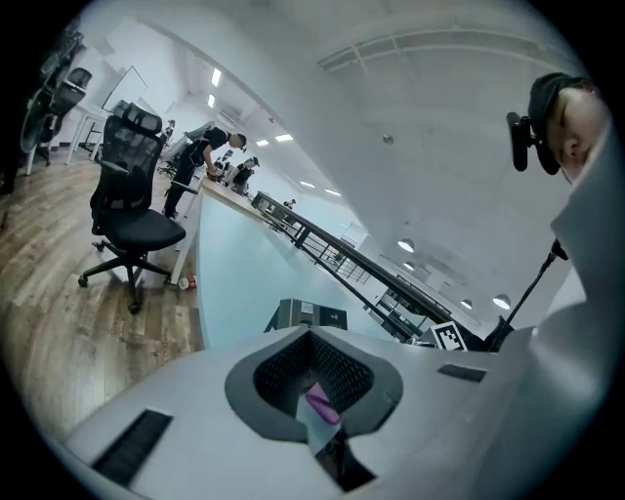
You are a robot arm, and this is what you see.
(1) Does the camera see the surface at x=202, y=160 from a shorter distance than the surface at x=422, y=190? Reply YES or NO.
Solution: YES
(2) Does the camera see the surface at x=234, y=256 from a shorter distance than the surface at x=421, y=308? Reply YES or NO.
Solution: YES
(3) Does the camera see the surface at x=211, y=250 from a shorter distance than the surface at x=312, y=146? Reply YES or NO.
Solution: YES
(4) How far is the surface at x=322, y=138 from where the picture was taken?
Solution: 2.39 meters
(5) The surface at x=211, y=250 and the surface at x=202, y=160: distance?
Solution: 1.97 meters
